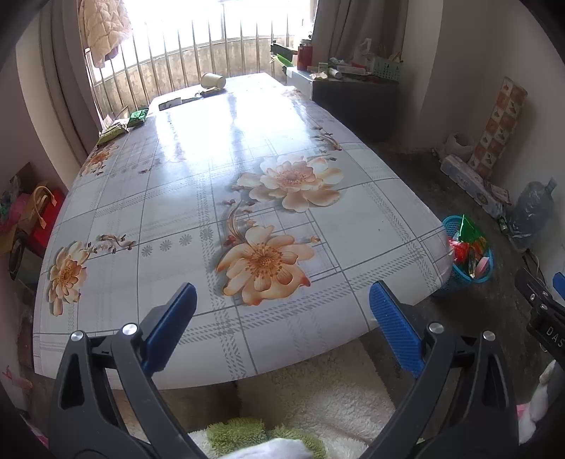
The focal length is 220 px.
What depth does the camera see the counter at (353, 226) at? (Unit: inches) Roughly 8.7 inches.
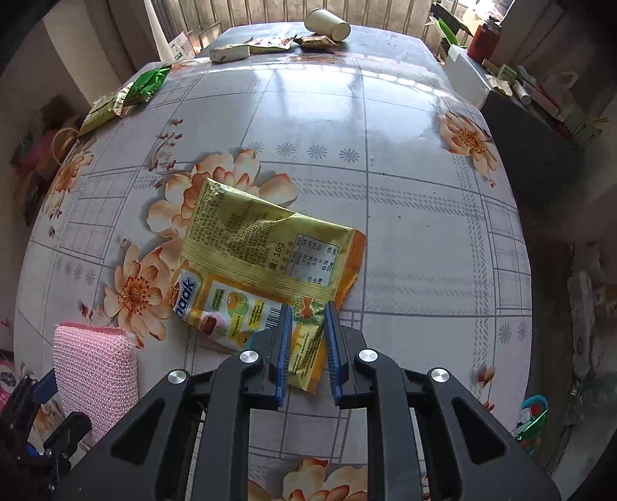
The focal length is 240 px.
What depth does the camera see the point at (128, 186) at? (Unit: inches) Roughly 6.8 inches.
